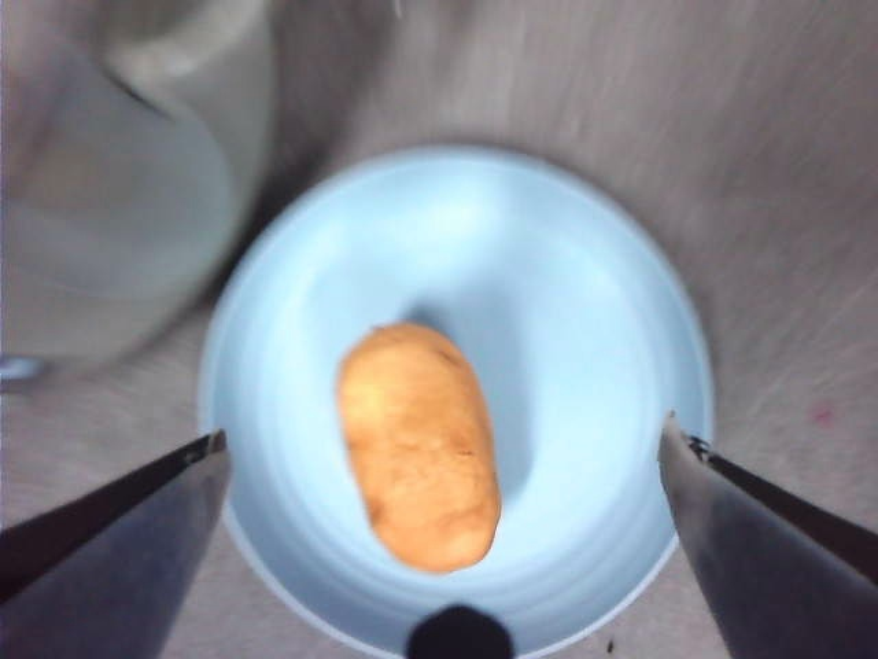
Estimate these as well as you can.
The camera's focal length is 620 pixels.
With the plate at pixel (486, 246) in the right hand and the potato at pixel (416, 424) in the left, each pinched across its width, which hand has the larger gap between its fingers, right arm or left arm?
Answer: right arm
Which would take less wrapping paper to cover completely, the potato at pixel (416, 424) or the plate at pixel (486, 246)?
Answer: the potato
